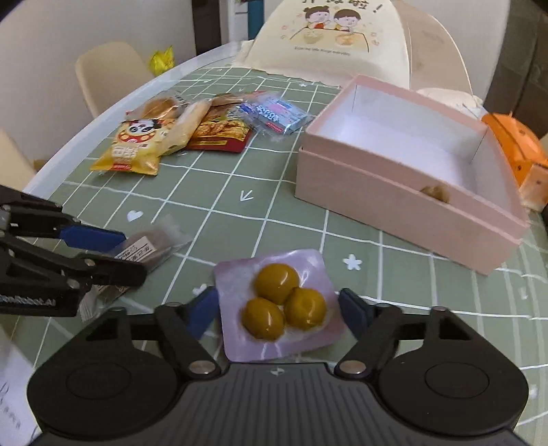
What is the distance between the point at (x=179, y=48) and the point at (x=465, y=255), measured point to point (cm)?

About 324.4 centimetres apart.

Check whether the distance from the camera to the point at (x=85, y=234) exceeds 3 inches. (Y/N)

Y

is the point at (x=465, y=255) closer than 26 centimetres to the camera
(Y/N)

Y

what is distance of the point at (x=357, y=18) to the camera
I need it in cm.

35.8 centimetres.

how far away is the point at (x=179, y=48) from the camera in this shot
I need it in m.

About 2.244 metres from the camera.

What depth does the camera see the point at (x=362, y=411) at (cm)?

It's about 4.1 centimetres away.

